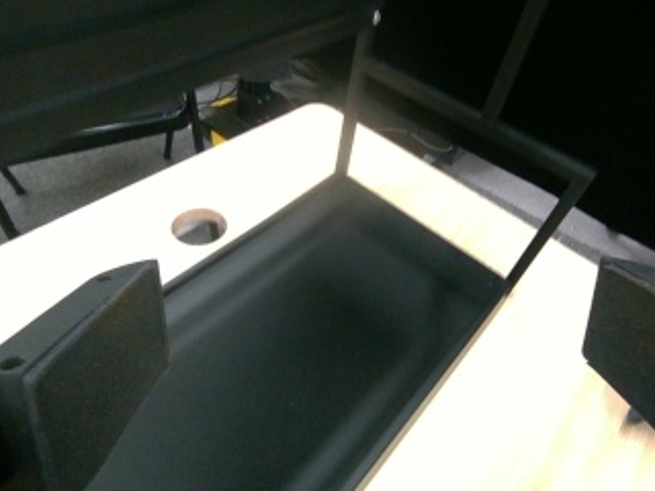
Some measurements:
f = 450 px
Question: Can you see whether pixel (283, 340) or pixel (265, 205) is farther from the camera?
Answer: pixel (265, 205)

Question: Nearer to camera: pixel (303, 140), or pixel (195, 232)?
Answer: pixel (195, 232)

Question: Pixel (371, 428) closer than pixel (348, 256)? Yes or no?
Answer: Yes

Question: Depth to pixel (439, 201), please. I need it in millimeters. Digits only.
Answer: 450

